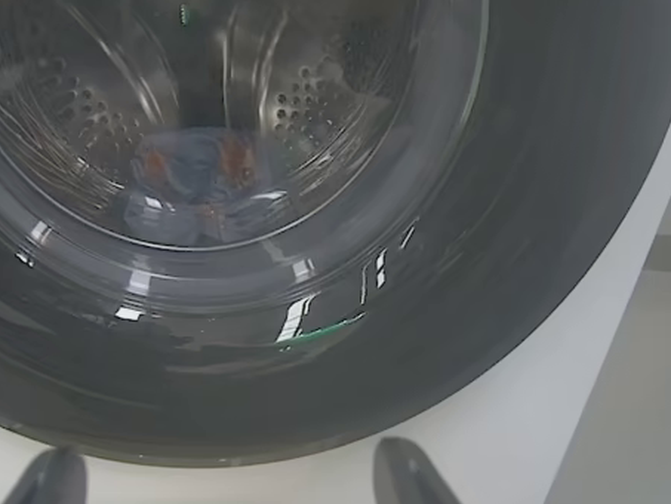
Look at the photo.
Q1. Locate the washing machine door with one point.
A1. (177,114)

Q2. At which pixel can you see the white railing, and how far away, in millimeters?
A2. I can't spot any white railing.

